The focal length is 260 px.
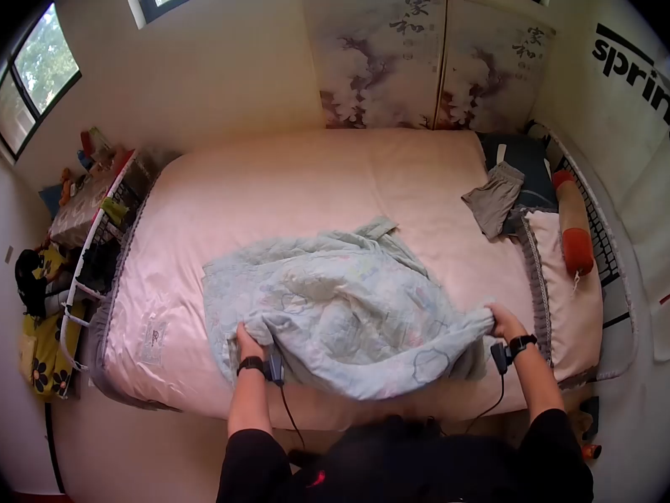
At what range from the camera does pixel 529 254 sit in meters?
0.78

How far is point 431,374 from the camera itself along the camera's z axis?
0.54 metres

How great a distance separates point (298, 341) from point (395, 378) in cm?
27.7

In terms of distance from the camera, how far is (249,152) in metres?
1.30

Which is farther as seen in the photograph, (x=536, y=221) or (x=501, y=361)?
(x=536, y=221)

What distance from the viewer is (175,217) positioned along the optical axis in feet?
3.62

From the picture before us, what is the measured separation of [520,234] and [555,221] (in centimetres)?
16.8

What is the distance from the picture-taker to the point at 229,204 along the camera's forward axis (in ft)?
3.71

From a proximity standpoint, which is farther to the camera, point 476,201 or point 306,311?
point 476,201

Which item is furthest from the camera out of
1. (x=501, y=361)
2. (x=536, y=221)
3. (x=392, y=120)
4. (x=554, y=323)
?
(x=392, y=120)

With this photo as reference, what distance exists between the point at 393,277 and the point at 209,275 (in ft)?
2.26

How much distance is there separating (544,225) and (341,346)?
881mm

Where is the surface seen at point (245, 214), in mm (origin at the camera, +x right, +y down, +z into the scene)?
(-393, -165, 1086)

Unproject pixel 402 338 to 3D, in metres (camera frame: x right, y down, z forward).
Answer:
(0.193, 0.247, 0.691)

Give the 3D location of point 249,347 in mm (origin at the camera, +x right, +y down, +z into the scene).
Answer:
(-194, 215, 530)

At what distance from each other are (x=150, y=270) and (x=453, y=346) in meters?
1.23

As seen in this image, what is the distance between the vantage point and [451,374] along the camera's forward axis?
62.9 cm

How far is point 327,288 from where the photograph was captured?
799mm

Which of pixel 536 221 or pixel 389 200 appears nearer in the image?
pixel 536 221

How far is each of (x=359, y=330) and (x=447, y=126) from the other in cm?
121.9

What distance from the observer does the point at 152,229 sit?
3.570ft

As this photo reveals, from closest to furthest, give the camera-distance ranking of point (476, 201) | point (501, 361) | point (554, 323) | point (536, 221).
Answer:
point (501, 361) < point (554, 323) < point (536, 221) < point (476, 201)

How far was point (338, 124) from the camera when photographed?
1.30 meters
